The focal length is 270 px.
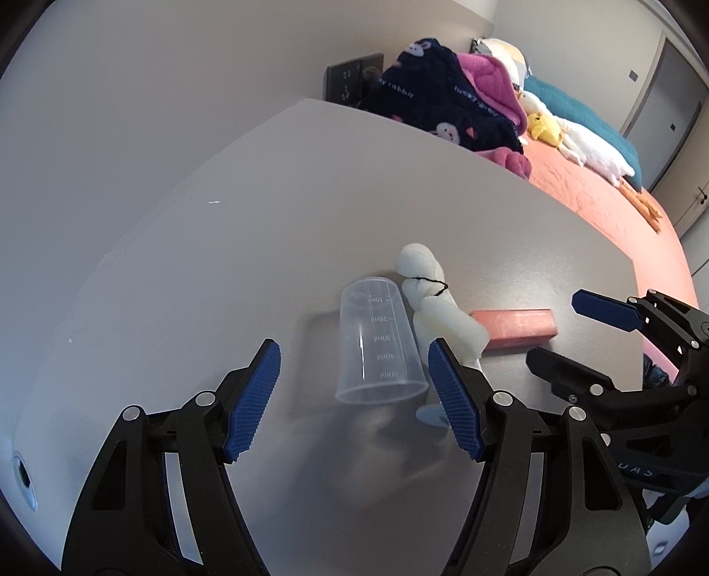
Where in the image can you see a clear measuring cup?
[377, 346]

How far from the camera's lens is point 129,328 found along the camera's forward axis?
138 mm

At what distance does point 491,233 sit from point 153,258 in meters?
0.270

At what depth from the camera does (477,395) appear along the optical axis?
73 mm

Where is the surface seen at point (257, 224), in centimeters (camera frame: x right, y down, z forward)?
(-7.1, -4.2, 18.8)

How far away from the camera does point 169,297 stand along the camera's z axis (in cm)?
15.3

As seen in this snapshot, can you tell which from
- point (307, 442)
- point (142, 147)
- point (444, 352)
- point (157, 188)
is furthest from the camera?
point (157, 188)

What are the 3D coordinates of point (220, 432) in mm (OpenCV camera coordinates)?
(-38, 43, 62)

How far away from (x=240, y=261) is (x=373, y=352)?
0.112m

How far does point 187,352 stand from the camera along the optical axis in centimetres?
13.7

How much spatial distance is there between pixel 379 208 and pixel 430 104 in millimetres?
275

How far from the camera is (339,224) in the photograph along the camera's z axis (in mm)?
193

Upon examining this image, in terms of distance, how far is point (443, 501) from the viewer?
10.7 centimetres

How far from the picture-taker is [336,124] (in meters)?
0.268

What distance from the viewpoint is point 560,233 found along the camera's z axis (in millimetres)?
217

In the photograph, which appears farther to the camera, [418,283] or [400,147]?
[400,147]

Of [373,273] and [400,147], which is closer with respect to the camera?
[373,273]

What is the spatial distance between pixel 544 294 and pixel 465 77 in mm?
364
